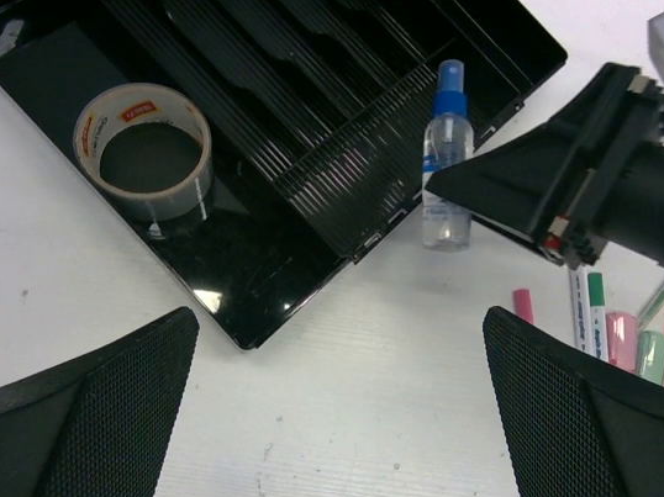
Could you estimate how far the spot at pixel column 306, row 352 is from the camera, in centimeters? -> Maybe 35.5 cm.
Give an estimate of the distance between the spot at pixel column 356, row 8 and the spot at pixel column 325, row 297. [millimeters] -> About 255 mm apart.
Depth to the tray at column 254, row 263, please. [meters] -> 0.361 m or so.
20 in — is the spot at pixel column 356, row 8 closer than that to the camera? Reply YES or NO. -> YES
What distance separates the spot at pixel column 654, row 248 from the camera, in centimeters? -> 23.1 cm, roughly.
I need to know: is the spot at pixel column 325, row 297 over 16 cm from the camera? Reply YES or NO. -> YES
